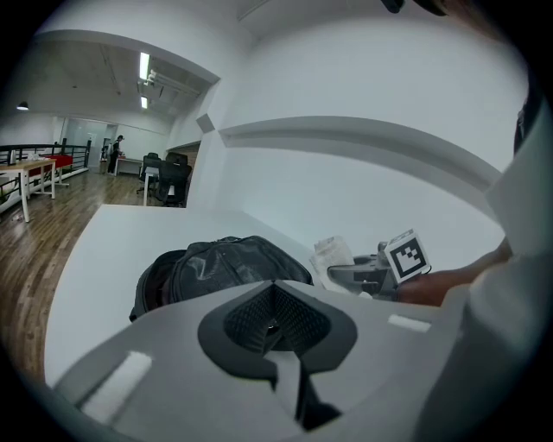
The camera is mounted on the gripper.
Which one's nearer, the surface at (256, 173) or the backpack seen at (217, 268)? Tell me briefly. The backpack seen at (217, 268) is closer to the camera.
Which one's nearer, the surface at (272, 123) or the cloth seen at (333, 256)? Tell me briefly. The cloth seen at (333, 256) is closer to the camera.
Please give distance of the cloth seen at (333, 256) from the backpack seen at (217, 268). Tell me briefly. Approximately 26.5 cm.
